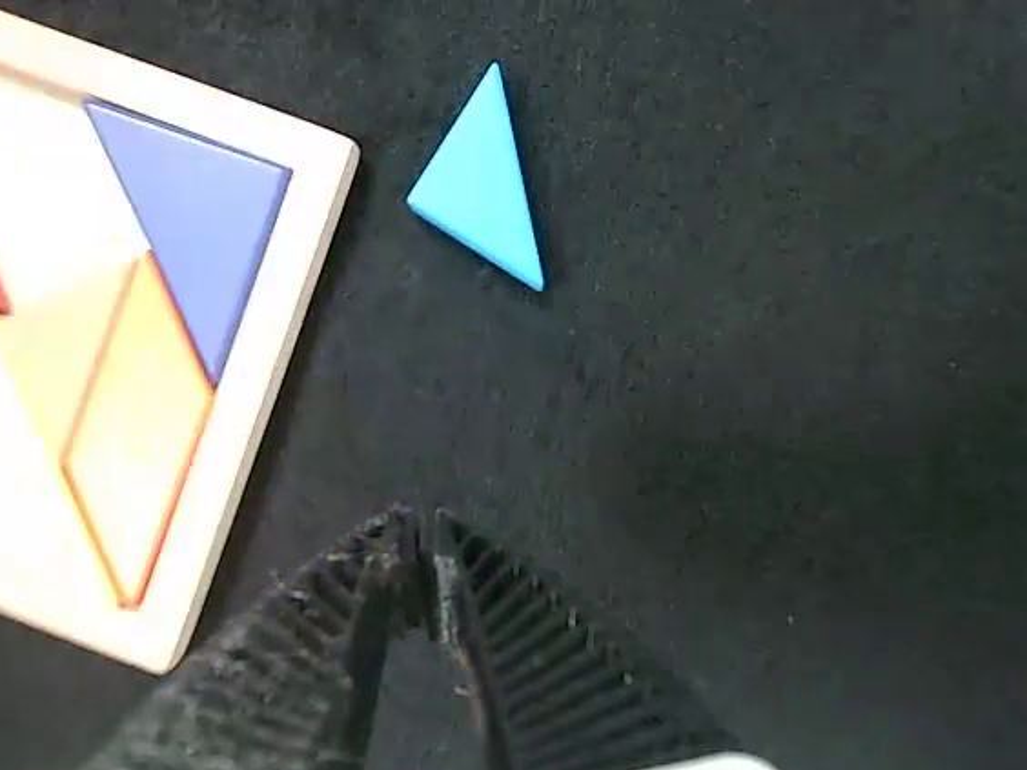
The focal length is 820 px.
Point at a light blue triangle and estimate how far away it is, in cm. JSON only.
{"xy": [481, 179], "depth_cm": 17.3}
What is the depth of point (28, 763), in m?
0.186
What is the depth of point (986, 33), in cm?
17.7
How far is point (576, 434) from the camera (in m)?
0.182
